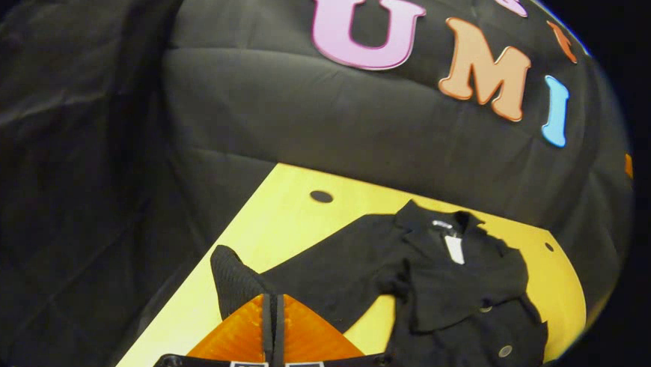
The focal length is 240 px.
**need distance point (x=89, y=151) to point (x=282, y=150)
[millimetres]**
approximately 518 mm

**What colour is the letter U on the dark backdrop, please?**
The letter U is pinkish purple.

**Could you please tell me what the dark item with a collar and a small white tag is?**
It is a black jacket or coat.

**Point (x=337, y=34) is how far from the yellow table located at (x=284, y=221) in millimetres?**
approximately 590 mm

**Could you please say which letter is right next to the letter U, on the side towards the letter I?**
The letter M.

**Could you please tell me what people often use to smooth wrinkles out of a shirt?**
A clothes iron.

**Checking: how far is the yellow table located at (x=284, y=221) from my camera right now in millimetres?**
approximately 406 mm

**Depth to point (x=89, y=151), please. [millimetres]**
approximately 299 mm

